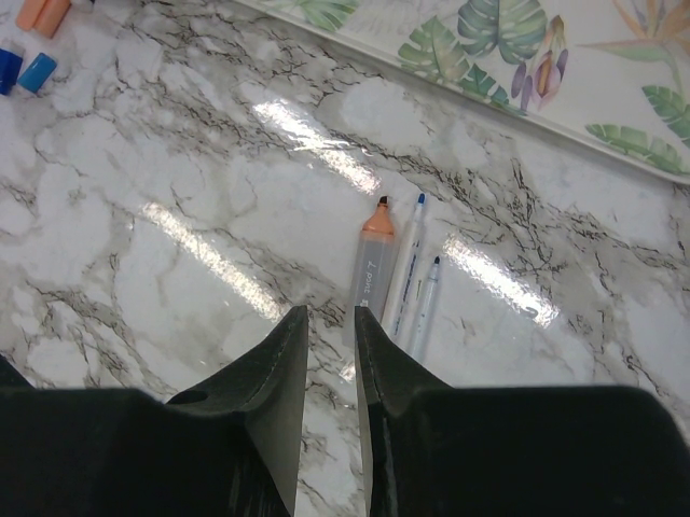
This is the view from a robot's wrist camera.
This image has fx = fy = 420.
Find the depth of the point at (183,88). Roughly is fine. 32 cm.
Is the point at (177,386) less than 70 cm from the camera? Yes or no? Yes.
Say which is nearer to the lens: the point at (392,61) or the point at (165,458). The point at (165,458).
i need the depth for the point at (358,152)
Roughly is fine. 29 cm.
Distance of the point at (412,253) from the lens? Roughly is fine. 28 cm.
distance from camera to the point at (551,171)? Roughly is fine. 27 cm.
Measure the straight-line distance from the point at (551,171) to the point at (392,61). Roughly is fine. 13 cm.
